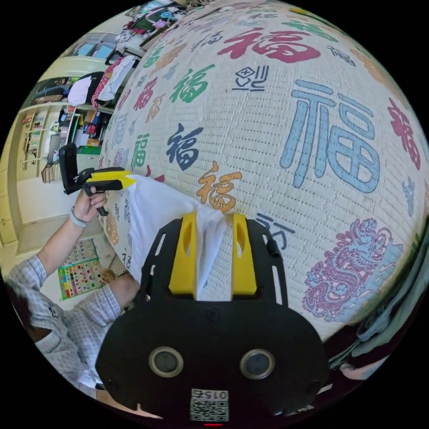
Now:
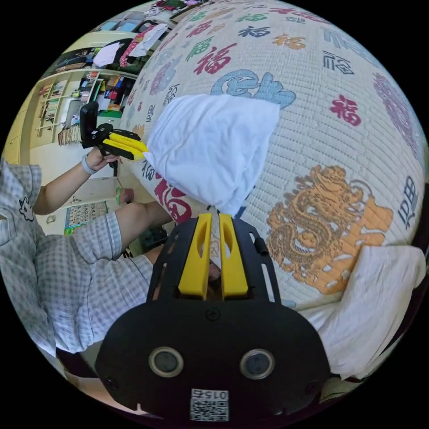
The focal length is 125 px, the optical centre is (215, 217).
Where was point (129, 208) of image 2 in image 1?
[120, 283]
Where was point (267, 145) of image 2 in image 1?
hidden
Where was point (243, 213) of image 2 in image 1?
hidden
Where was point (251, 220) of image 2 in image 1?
hidden
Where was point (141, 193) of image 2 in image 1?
hidden
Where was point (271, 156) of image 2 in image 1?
hidden
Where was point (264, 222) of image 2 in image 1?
hidden
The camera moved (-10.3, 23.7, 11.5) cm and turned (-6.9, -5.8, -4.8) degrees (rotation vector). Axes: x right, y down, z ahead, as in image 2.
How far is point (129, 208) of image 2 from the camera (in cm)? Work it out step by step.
Same point in image 1: (120, 283)
Lens distortion: too large to triangulate
Depth ≈ 39.1 cm
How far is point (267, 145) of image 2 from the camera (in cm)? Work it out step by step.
Same point in image 1: hidden, so can't triangulate
Depth ≈ 13.6 cm
